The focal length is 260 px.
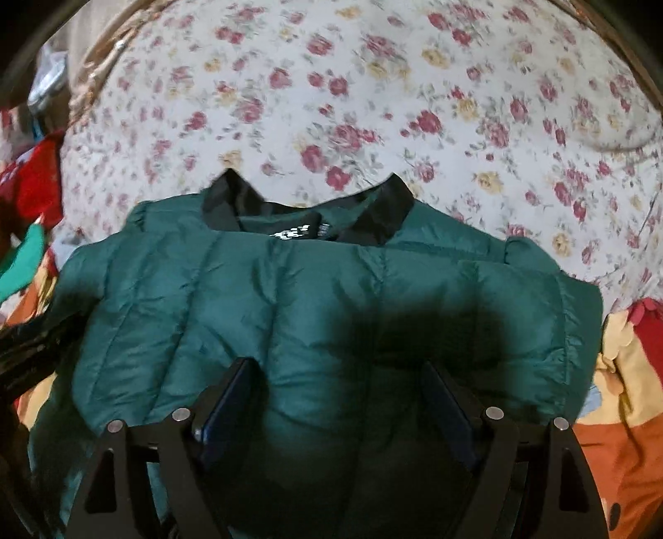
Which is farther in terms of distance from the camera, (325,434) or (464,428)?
(325,434)

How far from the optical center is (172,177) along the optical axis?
243 mm

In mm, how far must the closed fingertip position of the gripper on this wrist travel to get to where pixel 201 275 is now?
89

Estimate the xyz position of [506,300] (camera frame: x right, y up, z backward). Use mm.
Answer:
(86, -3, -106)

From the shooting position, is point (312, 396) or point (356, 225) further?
point (356, 225)

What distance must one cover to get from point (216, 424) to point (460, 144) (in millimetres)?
264

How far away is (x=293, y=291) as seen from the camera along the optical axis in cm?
11.9

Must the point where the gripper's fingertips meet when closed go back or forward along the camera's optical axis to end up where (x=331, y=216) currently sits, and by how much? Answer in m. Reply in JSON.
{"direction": "forward", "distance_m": 0.055}

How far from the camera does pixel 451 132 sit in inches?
7.24

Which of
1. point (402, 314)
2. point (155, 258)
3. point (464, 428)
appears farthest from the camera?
point (155, 258)

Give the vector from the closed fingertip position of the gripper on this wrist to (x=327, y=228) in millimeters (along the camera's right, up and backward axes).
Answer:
(-5, 82, -48)

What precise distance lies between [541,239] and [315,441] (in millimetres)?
246

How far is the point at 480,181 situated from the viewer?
0.185 m

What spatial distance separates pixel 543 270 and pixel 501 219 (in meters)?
0.069

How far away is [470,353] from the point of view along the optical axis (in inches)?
4.10

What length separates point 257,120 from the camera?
0.208 metres

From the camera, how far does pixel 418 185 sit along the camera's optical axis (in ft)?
0.647

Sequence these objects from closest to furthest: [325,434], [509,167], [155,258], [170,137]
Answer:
[325,434] < [155,258] < [509,167] < [170,137]

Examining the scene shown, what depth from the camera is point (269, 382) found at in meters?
0.103

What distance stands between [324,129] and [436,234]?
139 mm

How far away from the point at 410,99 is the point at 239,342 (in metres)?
0.242

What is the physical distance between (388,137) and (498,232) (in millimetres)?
129

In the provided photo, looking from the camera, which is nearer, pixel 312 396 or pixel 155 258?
pixel 312 396

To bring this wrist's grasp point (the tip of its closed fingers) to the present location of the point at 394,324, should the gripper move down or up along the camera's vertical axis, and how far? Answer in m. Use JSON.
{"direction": "up", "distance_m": 0.022}

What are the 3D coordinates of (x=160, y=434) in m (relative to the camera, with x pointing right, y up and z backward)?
(-0.052, -0.042, -0.055)

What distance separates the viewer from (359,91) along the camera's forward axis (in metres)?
0.182

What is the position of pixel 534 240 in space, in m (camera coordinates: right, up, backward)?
(0.186, 0.049, -0.179)
